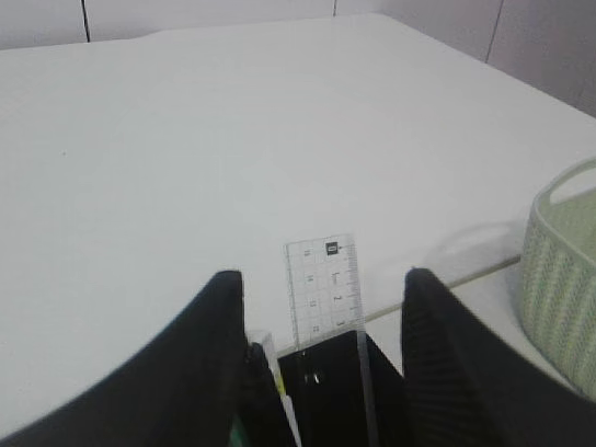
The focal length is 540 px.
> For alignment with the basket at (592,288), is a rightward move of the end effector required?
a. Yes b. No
a.
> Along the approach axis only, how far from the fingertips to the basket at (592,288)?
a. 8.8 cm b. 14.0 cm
b.
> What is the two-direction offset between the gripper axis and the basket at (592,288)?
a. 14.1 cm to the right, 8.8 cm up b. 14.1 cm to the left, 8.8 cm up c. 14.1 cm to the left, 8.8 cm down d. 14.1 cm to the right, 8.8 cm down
d.
